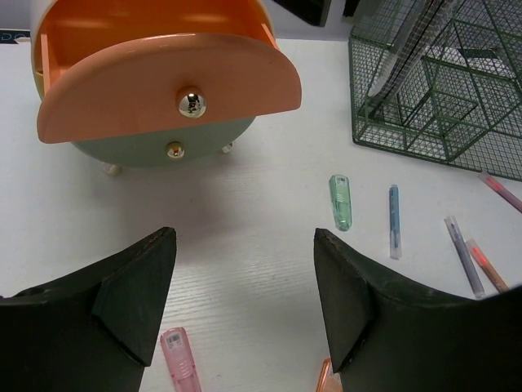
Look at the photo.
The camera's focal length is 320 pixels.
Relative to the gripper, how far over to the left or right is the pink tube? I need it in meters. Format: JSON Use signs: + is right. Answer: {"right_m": -0.073}
